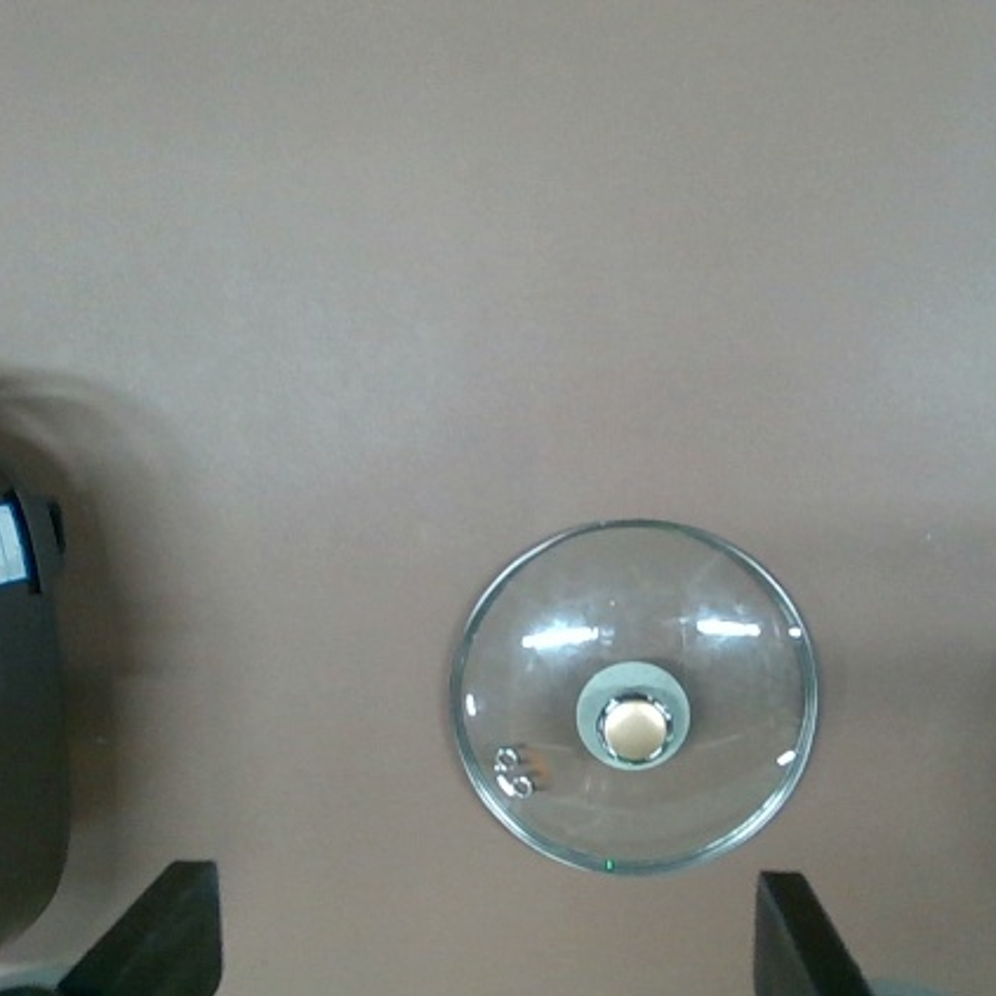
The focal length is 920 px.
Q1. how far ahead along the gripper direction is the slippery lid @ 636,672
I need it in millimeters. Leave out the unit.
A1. 403

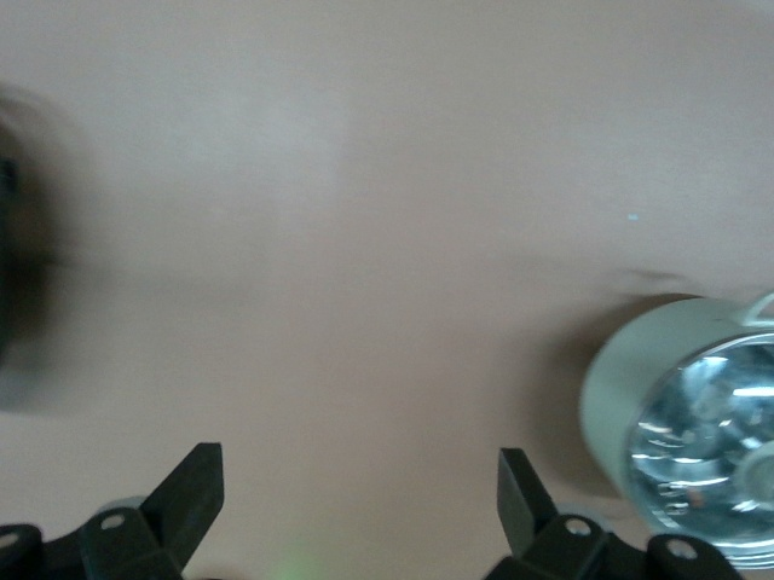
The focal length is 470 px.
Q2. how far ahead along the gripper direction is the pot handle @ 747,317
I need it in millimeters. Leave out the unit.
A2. 259

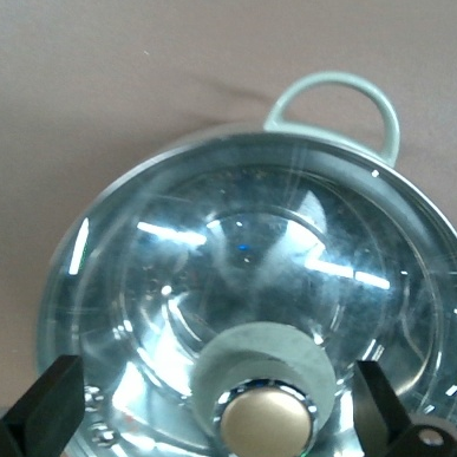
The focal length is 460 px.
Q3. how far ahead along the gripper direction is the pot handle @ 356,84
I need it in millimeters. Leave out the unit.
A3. 201

